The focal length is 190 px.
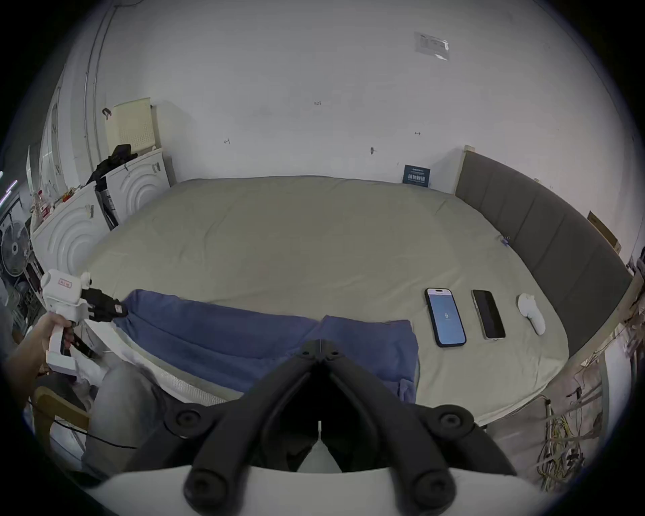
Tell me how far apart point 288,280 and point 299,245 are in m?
0.136

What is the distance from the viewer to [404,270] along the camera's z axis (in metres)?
0.453

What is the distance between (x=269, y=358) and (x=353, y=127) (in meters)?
1.180

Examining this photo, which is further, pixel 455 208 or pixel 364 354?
pixel 455 208

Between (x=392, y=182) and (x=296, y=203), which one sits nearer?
(x=296, y=203)

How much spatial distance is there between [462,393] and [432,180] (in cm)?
122.1

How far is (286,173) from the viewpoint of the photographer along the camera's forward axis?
1.178 m

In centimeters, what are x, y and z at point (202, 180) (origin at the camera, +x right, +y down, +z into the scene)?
(-90.3, -58.7, 117.3)

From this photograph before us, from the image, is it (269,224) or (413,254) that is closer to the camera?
(413,254)

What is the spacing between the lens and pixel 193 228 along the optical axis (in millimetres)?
600

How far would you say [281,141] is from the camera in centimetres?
104.4

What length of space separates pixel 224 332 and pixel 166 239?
52.1 centimetres

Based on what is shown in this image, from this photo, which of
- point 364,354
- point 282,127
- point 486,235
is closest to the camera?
point 364,354

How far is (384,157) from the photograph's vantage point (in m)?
1.032

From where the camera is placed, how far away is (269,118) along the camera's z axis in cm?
95.1

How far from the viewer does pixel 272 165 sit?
1.151 m

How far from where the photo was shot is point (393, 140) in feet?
3.134

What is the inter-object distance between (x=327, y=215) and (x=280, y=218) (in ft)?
0.548

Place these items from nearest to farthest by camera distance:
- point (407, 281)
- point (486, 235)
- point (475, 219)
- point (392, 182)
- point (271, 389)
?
point (271, 389)
point (407, 281)
point (486, 235)
point (475, 219)
point (392, 182)

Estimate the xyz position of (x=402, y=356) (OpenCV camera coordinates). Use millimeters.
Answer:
(126, 155, 260)

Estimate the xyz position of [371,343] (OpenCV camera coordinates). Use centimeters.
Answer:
(7.9, 13.9, 28.6)

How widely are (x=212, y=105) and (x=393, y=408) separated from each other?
1585mm

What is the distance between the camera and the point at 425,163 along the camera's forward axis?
1.001 m
